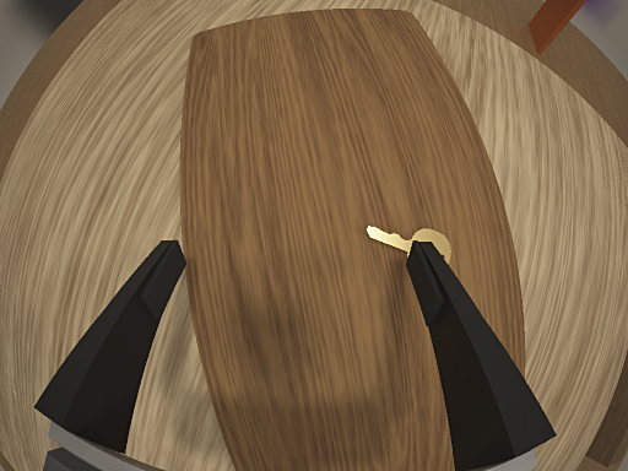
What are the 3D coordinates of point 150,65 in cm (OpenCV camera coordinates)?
(-14.5, -15.0, 16.6)

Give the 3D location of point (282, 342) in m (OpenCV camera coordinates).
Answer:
(-0.016, 0.056, 0.129)

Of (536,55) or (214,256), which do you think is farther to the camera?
(536,55)

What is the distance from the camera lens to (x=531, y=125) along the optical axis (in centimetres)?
15.6

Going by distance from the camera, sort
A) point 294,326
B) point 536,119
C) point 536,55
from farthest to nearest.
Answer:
point 536,55, point 536,119, point 294,326

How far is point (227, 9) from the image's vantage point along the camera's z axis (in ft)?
0.581

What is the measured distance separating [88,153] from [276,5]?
8.31 inches

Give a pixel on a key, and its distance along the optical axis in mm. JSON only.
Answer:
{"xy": [405, 244], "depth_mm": 135}

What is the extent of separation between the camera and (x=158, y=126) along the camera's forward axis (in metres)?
0.154

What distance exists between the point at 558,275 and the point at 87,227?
353 millimetres

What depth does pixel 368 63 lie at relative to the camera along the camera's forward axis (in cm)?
15.9

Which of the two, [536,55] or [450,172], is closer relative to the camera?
[450,172]

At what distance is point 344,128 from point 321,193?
1.75 inches

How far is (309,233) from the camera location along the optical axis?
139 millimetres

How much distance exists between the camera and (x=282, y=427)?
121 millimetres

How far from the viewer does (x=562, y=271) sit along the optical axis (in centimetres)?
13.6

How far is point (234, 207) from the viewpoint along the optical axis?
14.1cm
